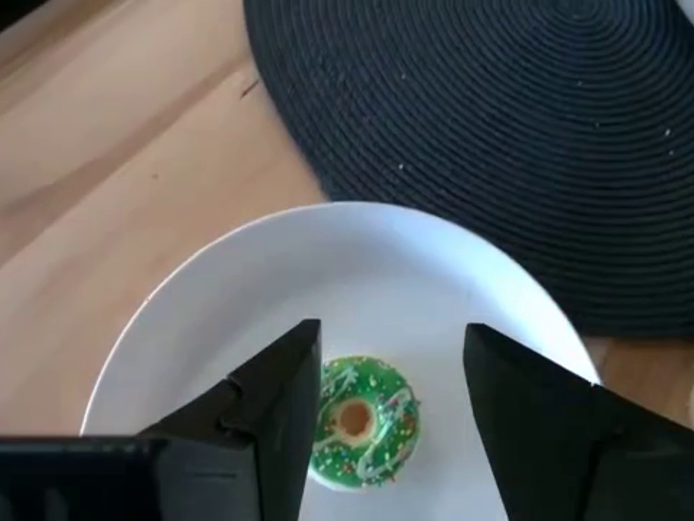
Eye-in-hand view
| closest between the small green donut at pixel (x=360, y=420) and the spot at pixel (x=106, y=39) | The small green donut at pixel (x=360, y=420) |
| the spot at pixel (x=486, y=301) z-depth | 20 centimetres |
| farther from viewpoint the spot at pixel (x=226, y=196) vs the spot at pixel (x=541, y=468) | The spot at pixel (x=226, y=196) |
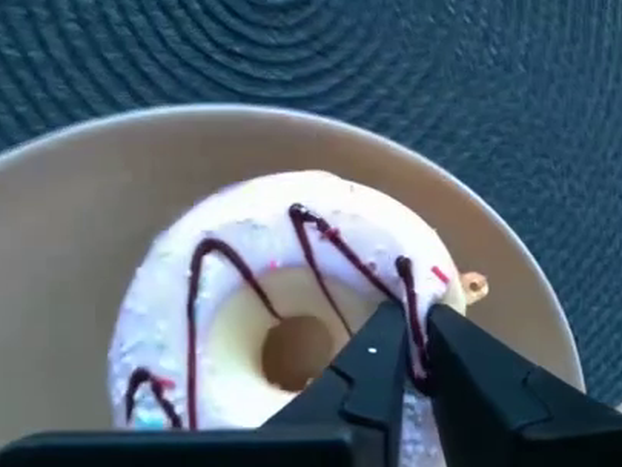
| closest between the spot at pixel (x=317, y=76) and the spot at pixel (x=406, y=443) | The spot at pixel (x=406, y=443) |
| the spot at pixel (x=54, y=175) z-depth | 14 centimetres |
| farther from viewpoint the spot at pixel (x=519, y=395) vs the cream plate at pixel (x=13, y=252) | The cream plate at pixel (x=13, y=252) |
